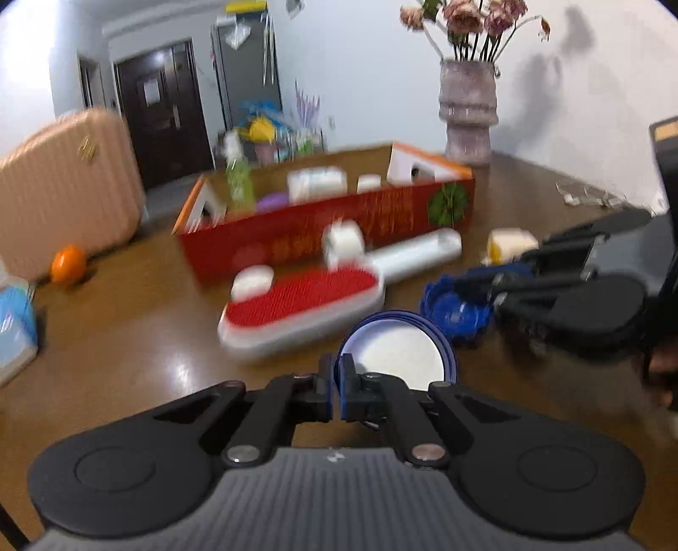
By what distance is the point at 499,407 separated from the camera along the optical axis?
0.245 ft

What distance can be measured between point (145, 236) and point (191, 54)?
447.3cm

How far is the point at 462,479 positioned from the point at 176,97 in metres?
4.872

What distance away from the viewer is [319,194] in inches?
17.54

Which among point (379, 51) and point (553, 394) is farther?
point (379, 51)

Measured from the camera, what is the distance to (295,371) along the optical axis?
0.213 m

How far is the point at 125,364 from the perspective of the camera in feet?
0.742

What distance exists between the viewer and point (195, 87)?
11.494ft

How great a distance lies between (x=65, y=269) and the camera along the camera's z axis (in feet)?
1.077

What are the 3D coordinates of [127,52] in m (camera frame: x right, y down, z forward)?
(-2.900, -3.160, 2.744)

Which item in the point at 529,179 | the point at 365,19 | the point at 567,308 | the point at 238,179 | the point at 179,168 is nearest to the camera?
the point at 567,308

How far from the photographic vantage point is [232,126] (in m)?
2.592

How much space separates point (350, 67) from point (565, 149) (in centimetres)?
123.1

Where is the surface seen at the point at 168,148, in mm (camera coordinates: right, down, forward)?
(-2432, -1908, 3782)

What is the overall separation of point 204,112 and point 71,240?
4354mm

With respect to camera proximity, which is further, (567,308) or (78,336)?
(78,336)

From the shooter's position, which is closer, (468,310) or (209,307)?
(468,310)

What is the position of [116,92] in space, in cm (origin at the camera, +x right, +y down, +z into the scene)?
(-305.5, -262.6, 297.6)

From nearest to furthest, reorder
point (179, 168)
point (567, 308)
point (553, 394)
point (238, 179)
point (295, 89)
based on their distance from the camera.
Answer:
point (567, 308) → point (553, 394) → point (238, 179) → point (295, 89) → point (179, 168)

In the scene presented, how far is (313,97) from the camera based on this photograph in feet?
6.270

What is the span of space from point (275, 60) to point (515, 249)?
305.0 cm

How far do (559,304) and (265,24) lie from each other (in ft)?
10.628

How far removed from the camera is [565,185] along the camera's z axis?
509 millimetres
